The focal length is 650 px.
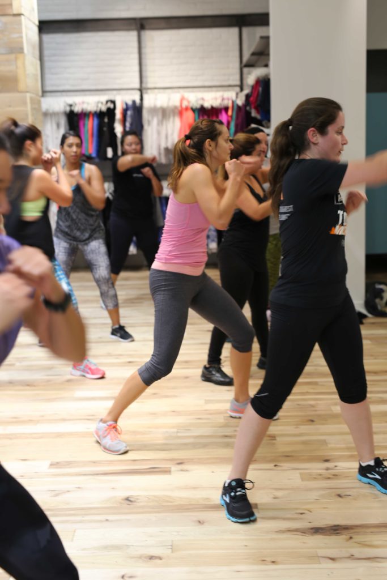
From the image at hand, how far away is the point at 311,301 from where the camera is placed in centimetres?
224

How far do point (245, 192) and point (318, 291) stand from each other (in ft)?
4.04

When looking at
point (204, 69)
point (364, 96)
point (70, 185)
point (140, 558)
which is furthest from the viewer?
point (204, 69)

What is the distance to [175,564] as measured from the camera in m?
2.15

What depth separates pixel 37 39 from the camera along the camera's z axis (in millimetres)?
5531

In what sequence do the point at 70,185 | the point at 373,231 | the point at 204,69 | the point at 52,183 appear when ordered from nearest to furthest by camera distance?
the point at 52,183
the point at 70,185
the point at 373,231
the point at 204,69

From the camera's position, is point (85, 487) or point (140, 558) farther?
point (85, 487)

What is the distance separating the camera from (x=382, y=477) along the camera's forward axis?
8.43 ft

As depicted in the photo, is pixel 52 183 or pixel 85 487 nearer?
pixel 85 487

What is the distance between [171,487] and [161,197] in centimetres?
607

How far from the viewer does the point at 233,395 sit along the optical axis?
375 cm

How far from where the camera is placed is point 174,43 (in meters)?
8.62

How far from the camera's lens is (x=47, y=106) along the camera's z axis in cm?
817

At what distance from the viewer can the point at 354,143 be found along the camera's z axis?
17.8 ft

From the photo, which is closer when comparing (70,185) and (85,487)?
(85,487)

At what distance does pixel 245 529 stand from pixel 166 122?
6.66 meters

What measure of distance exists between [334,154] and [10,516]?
157 centimetres

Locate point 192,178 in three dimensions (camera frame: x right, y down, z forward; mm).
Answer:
(-5, -460, 2660)

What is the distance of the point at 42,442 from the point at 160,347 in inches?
34.5

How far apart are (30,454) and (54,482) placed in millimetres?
331

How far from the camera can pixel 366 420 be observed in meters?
2.51

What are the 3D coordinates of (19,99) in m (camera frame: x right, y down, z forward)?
(-1.38, -1.51, 5.12)

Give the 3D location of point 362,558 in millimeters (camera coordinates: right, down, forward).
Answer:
(561, 889, 2145)
